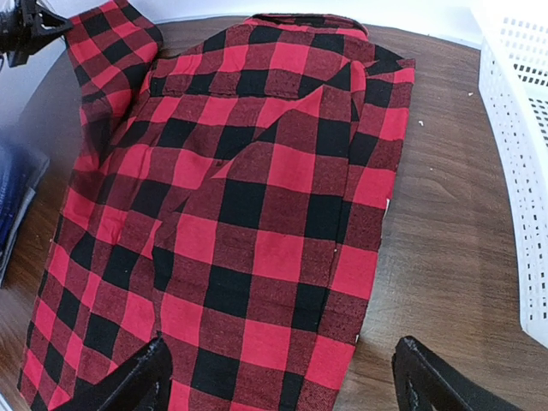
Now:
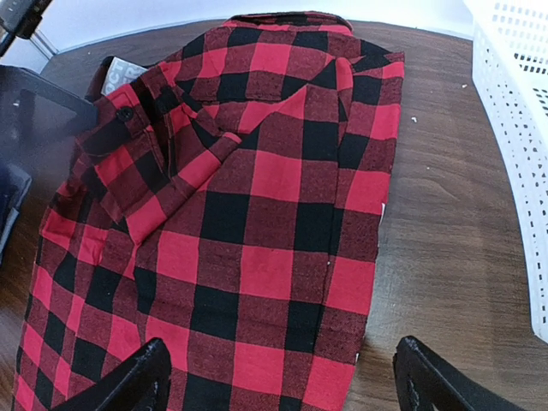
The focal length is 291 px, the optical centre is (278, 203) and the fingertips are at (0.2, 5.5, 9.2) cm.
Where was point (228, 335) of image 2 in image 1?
[239, 313]
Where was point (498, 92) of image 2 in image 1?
[501, 101]
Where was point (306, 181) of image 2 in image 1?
[318, 174]
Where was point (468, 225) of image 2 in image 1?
[466, 224]
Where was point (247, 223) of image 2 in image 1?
[262, 210]
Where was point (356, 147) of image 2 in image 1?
[366, 146]
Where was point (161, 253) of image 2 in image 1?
[179, 235]
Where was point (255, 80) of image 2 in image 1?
[274, 78]
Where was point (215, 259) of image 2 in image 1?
[231, 241]
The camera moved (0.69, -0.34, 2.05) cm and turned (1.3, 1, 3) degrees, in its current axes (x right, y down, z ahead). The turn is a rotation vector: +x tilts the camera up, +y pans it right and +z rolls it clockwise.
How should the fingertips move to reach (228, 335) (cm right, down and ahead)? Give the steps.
Match in image 1: (239, 313)
Lens distortion: too large to triangulate
Depth ≈ 20.5 cm
Right of the camera ≈ -3.8 cm
Down from the camera ≈ 10.1 cm
From the fingertips = (right, down, depth) - fingertips = (-3.8, 10.1, 20.5) - (0.2, 5.5, 9.2) = (-4.0, 4.6, 11.3) cm
Between the fingers? no
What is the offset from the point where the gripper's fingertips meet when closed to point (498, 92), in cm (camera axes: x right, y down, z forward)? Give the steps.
Match in image 1: (501, 101)
Lens distortion: large, but it has little effect on this depth
Without the rotation = (501, 101) rotated by (-1.3, -1, -3) degrees = (486, 98)
Parallax in x = 486 - 498 = -12 px
Pixels from centre = 486 - 278 = 208 px
Depth = (focal length · move right - pixels from centre · move ahead) / parallax = (291 · 0.69 - 208 · 2.05) / (-12) = (200.79 - 426.4) / (-12) = -225.61 / (-12) = 18.8 cm
Right of the camera ≈ 19.1 cm
Down from the camera ≈ -9.6 cm
From the fingertips = (right, down, depth) - fingertips = (19.1, -9.6, 18.8) - (0.2, 5.5, 9.2) = (18.9, -15.1, 9.6) cm
Between the fingers? no
